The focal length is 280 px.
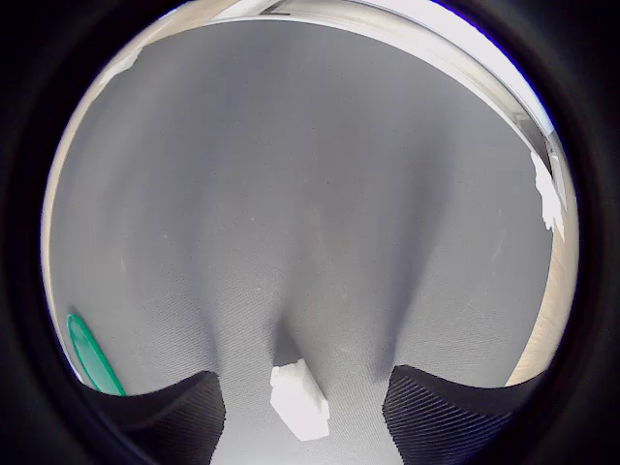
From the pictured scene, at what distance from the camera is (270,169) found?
0.086 m

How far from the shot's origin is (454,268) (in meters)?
0.088

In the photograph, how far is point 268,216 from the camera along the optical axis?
0.086 m

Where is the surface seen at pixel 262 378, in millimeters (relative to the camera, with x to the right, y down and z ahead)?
(-18, 50, 85)

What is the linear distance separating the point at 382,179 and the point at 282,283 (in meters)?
0.047

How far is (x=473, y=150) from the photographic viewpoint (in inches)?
3.51

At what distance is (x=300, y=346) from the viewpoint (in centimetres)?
8.6

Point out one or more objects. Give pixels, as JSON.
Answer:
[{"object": "terminal", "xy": [299, 400]}]

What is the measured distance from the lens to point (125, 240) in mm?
83

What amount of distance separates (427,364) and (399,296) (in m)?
0.035

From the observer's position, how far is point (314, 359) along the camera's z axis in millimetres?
86

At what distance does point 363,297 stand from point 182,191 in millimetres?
72

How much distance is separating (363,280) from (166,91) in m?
0.118

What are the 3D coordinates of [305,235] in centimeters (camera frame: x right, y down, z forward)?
(-0.2, -0.1, 8.6)

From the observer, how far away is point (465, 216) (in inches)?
3.48
